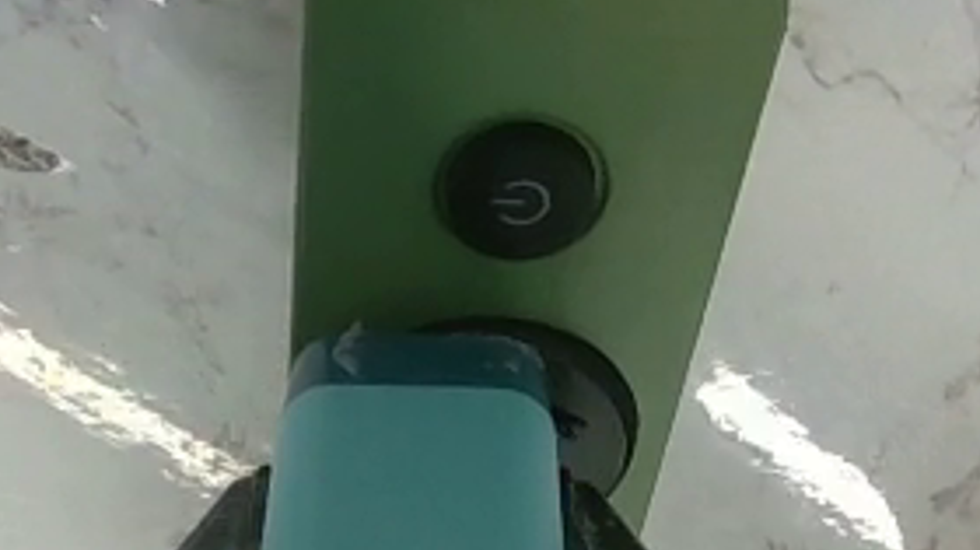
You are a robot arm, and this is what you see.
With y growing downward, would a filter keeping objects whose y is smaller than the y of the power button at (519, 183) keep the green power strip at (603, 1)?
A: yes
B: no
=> A
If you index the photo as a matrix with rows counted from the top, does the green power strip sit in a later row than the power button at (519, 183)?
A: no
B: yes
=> A
